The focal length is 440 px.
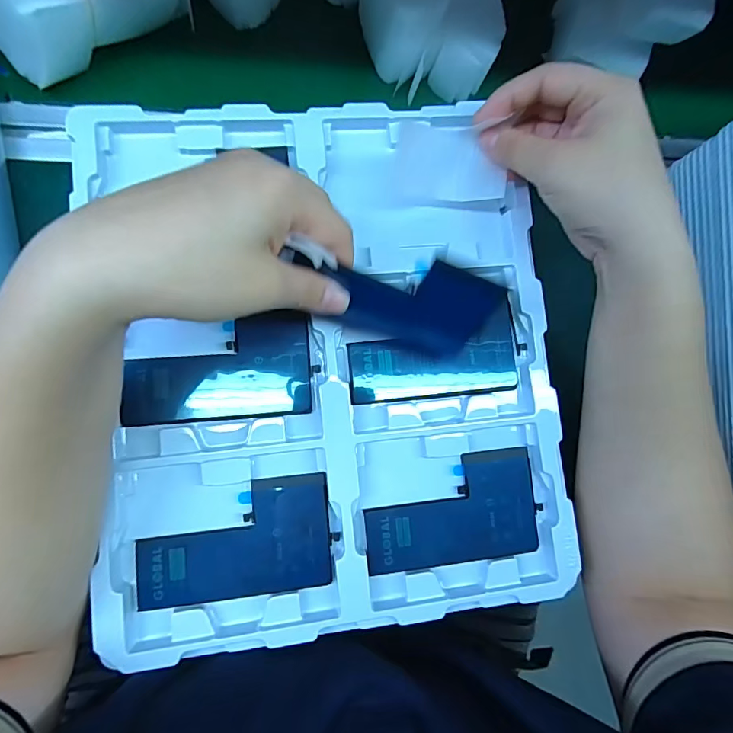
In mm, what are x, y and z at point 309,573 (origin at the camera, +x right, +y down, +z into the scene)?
(-34, 122, 263)

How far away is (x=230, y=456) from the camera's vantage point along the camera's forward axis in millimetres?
263

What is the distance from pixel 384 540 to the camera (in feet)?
0.89

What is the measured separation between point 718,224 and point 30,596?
46.8cm

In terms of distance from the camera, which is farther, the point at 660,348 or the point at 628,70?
the point at 628,70

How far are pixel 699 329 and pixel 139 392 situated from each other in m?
0.31

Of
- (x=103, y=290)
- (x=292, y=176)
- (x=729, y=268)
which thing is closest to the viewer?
(x=103, y=290)

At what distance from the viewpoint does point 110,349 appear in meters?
0.18

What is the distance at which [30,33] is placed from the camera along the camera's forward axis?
0.850ft

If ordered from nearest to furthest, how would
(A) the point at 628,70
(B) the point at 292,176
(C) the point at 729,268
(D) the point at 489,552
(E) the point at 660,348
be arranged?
1. (B) the point at 292,176
2. (E) the point at 660,348
3. (D) the point at 489,552
4. (C) the point at 729,268
5. (A) the point at 628,70

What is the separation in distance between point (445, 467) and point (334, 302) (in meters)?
0.13

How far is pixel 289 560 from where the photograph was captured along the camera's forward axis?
0.26 meters

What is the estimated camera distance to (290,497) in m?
0.27

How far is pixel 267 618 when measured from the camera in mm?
255

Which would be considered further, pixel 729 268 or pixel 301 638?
pixel 729 268

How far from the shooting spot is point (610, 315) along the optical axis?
25.6 cm

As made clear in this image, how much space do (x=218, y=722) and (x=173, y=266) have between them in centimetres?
20.8

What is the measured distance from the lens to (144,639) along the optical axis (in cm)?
24.9

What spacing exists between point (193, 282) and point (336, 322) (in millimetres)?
117

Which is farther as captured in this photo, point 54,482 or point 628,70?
point 628,70

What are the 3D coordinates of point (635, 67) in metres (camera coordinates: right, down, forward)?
(0.208, -0.231, 0.344)

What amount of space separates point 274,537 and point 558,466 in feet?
0.59

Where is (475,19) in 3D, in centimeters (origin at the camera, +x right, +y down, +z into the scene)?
(7.7, -24.4, 31.3)
